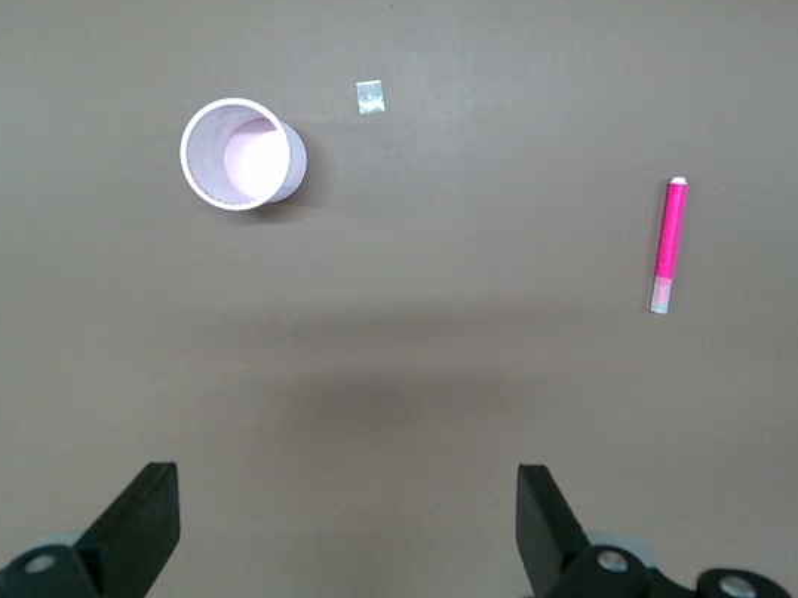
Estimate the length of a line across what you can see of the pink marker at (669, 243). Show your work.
Real size ≈ 13.0 cm
Opposite edges: (659, 312), (679, 177)
Apparent size = √((679 − 659)² + (312 − 177)²) = 136 px
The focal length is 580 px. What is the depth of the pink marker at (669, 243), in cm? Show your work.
Distance from the camera = focal length × real size ÷ apparent size = 580 × 13.0 ÷ 136 = 55.4 cm
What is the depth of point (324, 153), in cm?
54.8
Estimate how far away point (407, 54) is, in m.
0.532
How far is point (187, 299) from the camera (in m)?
0.575
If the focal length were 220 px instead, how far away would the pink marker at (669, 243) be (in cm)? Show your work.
Distance from the camera = focal length × real size ÷ apparent size = 220 × 13.0 ÷ 136 = 21.0 cm
